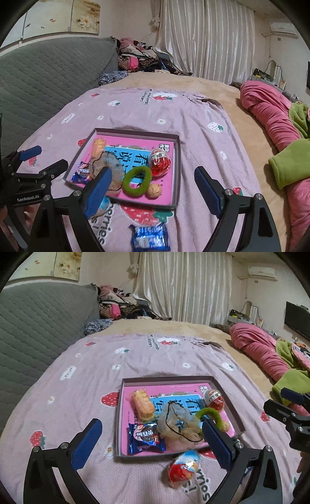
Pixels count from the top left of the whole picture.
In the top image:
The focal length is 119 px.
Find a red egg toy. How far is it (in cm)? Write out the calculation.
Pixel: (160, 162)
Edge pixels: (155, 148), (163, 174)
Apparent size = √((163 - 155)² + (174 - 148)²) = 27 px
Real size ≈ 7.0 cm
Distance from the camera = focal length × real size / apparent size = 119 × 7.0 / 27 = 30.9 cm
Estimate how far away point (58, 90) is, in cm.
60.7
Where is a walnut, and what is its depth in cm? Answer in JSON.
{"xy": [154, 191], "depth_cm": 23.9}
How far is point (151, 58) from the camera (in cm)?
161.0
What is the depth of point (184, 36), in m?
1.70
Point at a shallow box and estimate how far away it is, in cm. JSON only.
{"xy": [177, 155], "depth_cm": 34.2}
